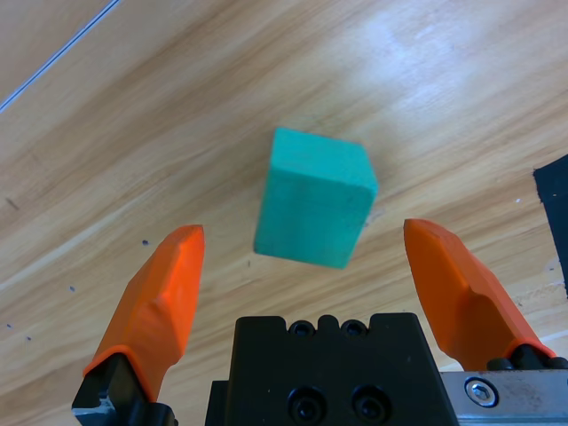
1. Before I do anything, I need to know how wide the cube is.
Roughly 4 cm
2. how far away is the tape at (555,214) from the cube at (315,200)
Roughly 13 cm
